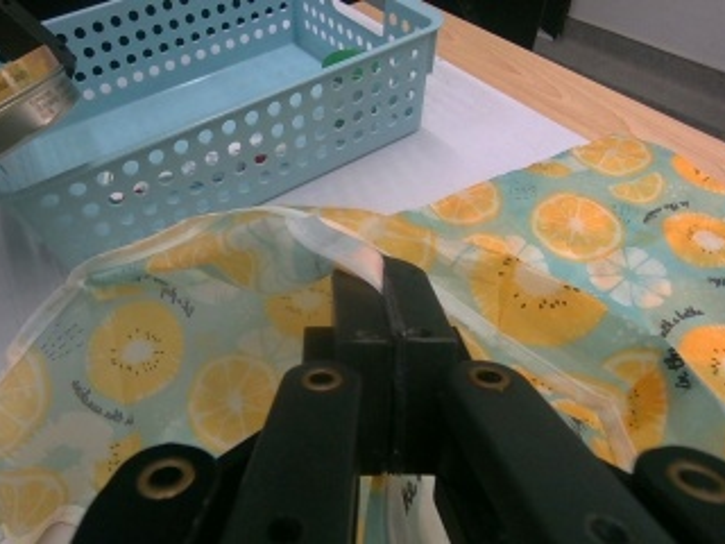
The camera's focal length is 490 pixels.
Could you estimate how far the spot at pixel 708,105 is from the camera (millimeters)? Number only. 1520
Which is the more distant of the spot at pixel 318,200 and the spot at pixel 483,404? spot at pixel 318,200
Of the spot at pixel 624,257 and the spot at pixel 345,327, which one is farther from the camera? spot at pixel 624,257
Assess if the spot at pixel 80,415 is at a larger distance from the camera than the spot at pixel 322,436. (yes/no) yes
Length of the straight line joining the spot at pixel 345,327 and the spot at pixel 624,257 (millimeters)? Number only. 255
